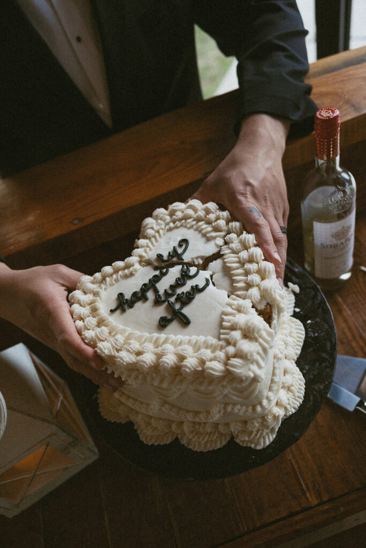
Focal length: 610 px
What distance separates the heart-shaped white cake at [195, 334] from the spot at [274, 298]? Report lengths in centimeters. approximately 8.7cm
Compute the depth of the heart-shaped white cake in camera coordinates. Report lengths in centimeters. approximately 60.2cm
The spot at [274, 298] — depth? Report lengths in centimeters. approximately 61.1cm
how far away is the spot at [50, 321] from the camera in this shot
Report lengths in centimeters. approximately 64.2cm
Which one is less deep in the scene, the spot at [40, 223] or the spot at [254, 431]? the spot at [254, 431]
